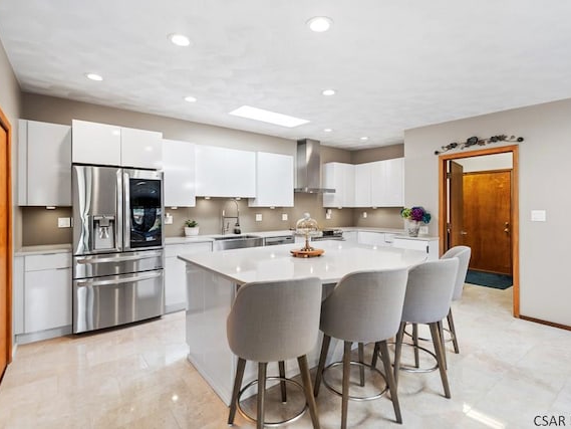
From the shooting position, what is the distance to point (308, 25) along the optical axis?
2.22 m

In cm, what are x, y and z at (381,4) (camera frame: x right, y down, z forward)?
(59, -128, 200)

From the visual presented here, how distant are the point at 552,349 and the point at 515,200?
175 centimetres

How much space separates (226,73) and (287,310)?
7.58 ft

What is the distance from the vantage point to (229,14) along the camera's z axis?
2.08 m

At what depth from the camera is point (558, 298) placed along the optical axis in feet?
12.2

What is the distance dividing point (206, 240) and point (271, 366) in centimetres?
224

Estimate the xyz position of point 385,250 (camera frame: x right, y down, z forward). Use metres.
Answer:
(0.97, 0.35, 3.15)

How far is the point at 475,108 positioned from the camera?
4012mm

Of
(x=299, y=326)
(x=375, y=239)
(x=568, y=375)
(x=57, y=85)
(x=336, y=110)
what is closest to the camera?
(x=299, y=326)

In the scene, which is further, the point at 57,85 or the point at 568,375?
the point at 57,85

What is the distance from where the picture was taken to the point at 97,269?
3.36m

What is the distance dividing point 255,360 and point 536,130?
164 inches

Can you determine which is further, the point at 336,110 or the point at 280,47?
the point at 336,110

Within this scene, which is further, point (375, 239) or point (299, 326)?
point (375, 239)

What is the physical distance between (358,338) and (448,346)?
176cm

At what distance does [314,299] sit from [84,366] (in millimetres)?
2228

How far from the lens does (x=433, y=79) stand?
10.4 feet

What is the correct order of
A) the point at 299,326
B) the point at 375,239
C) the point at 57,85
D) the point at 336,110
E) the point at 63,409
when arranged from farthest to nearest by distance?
the point at 375,239, the point at 336,110, the point at 57,85, the point at 63,409, the point at 299,326

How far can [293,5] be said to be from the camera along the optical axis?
1996 millimetres

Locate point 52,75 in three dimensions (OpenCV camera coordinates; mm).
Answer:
(-2206, -1311, 3013)

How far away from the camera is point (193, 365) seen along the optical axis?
105 inches

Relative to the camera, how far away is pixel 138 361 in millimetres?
2760
